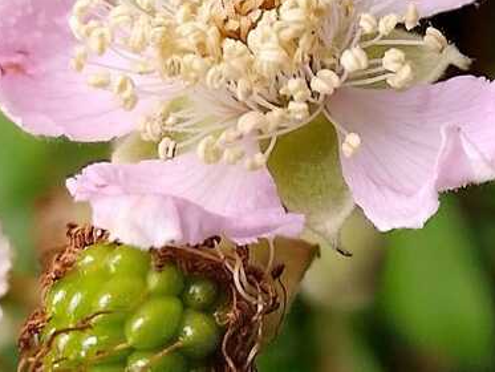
distance from camera to the green unripe blackberry near 128,315 = 89 mm
camera-to-pink petal near 182,201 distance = 87 mm
d(the pink petal near 182,201, the bramble flower near 272,43) = 11 mm
